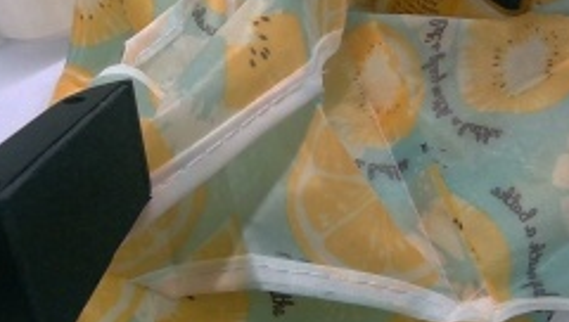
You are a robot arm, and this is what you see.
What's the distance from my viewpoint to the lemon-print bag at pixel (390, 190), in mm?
137

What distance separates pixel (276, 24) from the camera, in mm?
117

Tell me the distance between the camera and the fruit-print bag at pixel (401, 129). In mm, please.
152

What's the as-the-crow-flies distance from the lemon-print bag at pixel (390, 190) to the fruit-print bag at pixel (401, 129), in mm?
24

